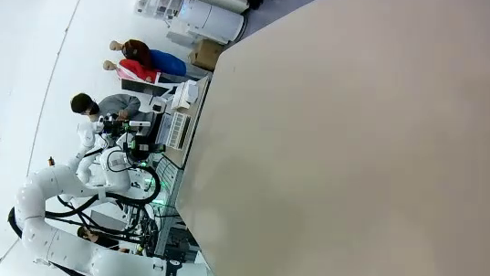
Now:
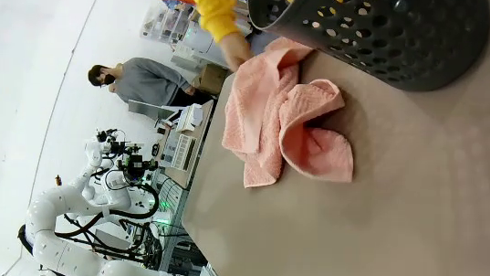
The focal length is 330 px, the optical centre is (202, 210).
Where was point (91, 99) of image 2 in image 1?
[85, 77]
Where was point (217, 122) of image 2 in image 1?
[212, 100]
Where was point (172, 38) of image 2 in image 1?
[168, 14]
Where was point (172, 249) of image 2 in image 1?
[169, 229]
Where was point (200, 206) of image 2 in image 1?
[194, 189]
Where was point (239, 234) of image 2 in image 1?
[233, 223]
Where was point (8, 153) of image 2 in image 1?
[3, 136]
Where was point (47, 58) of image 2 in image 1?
[40, 37]
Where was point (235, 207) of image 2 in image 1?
[230, 192]
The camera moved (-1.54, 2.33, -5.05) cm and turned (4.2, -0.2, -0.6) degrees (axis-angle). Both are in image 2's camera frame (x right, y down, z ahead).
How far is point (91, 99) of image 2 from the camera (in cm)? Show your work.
Match in image 1: (85, 77)
Lens distortion: too large to triangulate
Estimated depth ~ 422.0 cm
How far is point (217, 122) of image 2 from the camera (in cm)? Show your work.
Match in image 1: (212, 100)
Lens distortion: small
With the camera's turn undone = (212, 100) rotated by (-4.2, 0.2, 0.6) degrees = (214, 126)
Disparity in y = 126 - 122 = 4 px, too small to triangulate
Estimated depth ~ 114.6 cm
